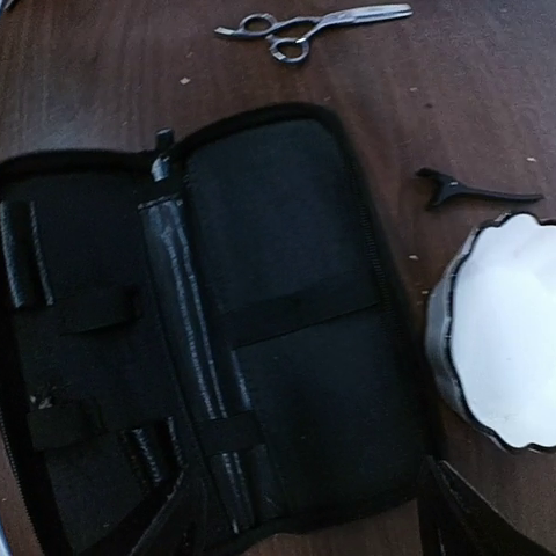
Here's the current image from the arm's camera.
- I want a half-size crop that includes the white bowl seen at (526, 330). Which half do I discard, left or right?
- Left.
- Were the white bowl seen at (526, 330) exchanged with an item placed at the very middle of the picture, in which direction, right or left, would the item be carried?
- Right.
